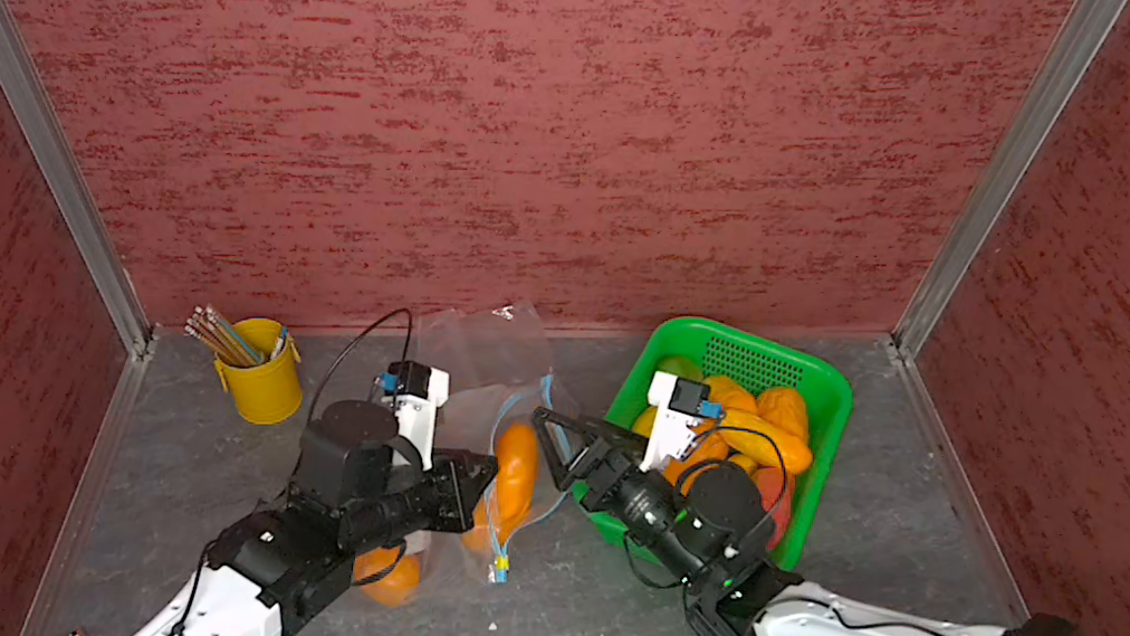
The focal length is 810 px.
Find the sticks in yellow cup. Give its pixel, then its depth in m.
(203, 322), 0.998 m
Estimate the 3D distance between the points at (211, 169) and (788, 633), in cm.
86.9
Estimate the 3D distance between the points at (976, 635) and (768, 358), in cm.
62.9
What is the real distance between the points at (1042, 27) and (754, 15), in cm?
33.2
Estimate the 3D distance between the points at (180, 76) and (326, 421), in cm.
59.3
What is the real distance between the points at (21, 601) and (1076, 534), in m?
1.246
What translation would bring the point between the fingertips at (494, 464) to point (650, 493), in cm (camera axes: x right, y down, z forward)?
13.8, 2.2, -5.2
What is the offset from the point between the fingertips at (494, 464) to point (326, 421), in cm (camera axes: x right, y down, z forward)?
-12.2, -4.3, -18.3
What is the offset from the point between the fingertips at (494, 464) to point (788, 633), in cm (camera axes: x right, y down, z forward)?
22.0, 11.6, -16.1
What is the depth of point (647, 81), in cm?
94.2
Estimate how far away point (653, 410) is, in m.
0.725
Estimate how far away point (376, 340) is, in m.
1.249
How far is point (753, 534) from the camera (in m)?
0.618
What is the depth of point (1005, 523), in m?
1.052
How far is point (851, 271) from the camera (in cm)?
117.1
